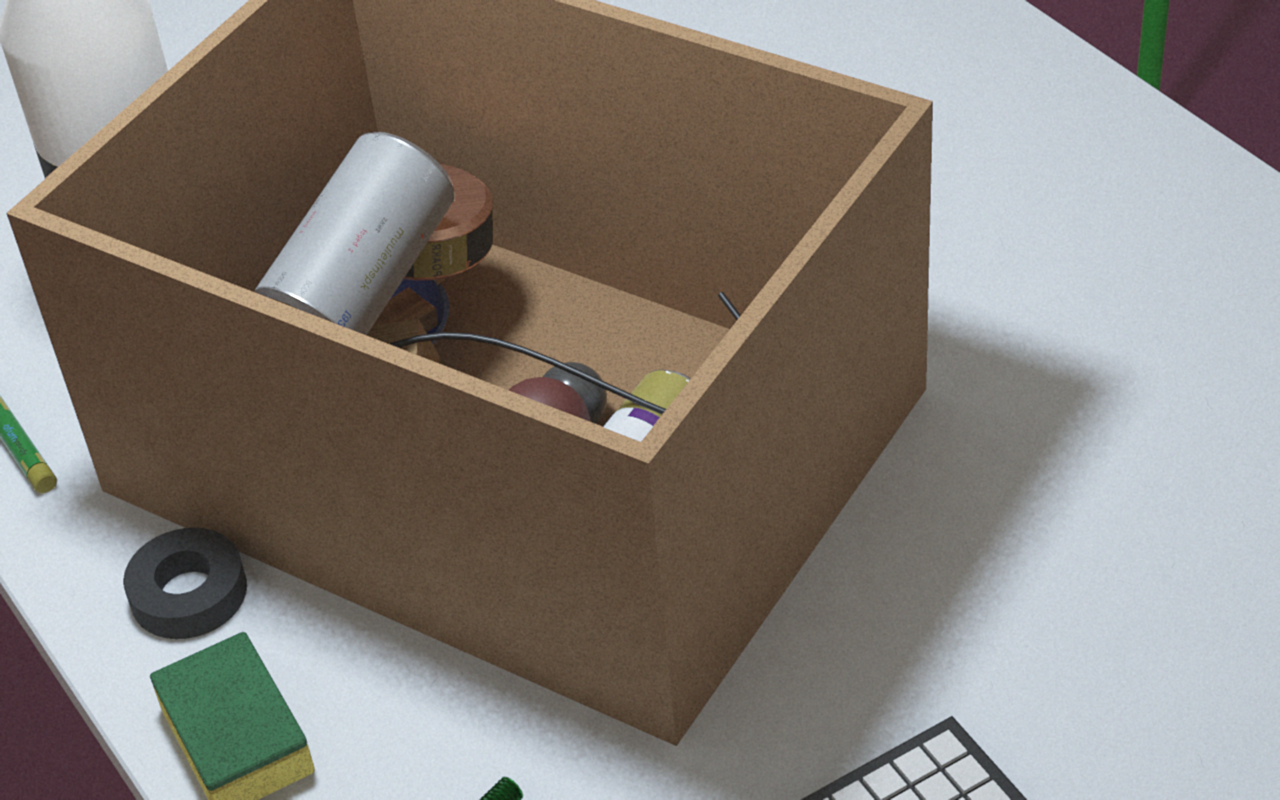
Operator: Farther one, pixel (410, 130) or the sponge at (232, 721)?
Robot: pixel (410, 130)
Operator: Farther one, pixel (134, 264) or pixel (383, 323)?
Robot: pixel (383, 323)
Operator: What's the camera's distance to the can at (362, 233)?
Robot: 4 feet
